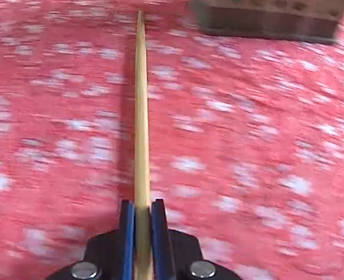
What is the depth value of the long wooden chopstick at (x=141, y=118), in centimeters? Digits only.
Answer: 15.8
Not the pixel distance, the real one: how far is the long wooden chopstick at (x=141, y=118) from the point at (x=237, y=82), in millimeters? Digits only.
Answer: 71
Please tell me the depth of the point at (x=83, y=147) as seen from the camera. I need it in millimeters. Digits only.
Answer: 151
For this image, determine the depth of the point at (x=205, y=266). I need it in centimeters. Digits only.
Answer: 8.0
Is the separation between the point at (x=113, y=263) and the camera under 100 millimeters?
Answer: Yep.
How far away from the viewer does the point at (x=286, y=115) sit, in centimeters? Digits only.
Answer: 17.9
